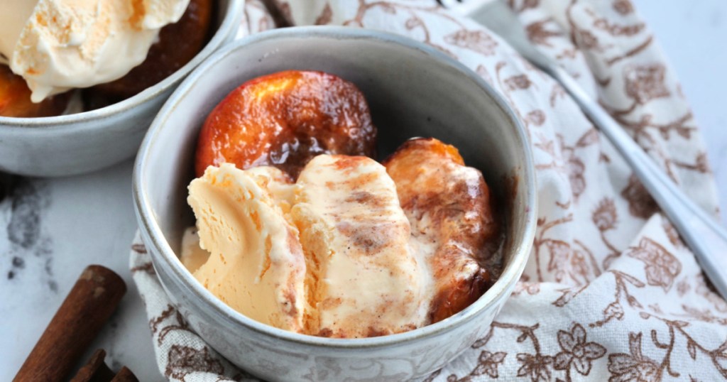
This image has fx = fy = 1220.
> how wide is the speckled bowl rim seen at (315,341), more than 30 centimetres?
No.
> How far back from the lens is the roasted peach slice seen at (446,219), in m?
Roughly 0.356 metres.
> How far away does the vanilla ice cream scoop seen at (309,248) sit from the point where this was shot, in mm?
Roughly 347 millimetres.
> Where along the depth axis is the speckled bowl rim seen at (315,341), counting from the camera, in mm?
Roughly 319 millimetres.
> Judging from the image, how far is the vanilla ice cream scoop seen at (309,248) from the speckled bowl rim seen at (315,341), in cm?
Roughly 3.6 centimetres.
